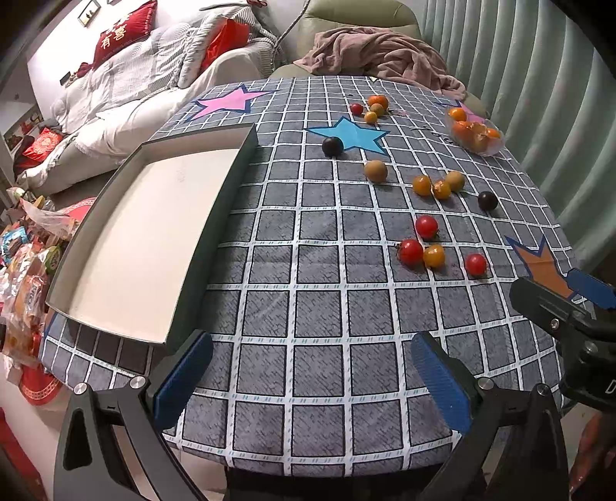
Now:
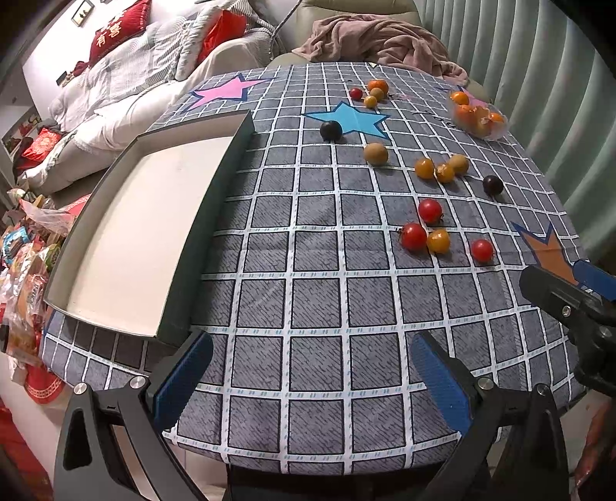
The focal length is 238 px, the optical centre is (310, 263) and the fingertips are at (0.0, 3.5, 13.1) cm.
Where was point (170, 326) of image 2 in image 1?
[178, 334]
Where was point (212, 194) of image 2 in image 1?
[219, 207]
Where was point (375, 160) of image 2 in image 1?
[374, 177]
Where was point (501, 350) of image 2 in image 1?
[493, 358]
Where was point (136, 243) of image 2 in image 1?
[141, 251]
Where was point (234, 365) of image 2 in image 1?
[239, 371]
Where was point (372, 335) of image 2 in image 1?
[371, 344]
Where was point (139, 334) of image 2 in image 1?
[146, 340]
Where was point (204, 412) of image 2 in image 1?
[209, 417]
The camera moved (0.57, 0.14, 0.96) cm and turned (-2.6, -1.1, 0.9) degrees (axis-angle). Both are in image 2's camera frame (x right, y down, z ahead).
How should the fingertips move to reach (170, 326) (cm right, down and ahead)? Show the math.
Same point in image 1: (178, 334)
Lens distortion: too large to triangulate
Depth ≈ 13.2 cm
Right of the camera ≈ -9.1 cm
Down from the camera ≈ 4.1 cm
Offset = (right, down, depth) − fingertips = (-9.1, 4.1, 13.2) − (0.0, 3.5, 13.1) = (-9.1, 0.6, 0.1) cm
If I closed now, would that point be between the fingertips? no
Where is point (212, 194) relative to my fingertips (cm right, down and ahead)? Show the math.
Same point in image 1: (219, 207)
Lens distortion: too large to triangulate
Depth ≈ 18.8 cm
Right of the camera ≈ -8.5 cm
Down from the camera ≈ -6.0 cm
Offset = (right, down, depth) − fingertips = (-8.5, -6.0, 18.8) − (0.0, 3.5, 13.1) = (-8.5, -9.5, 5.7) cm
If I closed now, would that point be between the fingertips? no
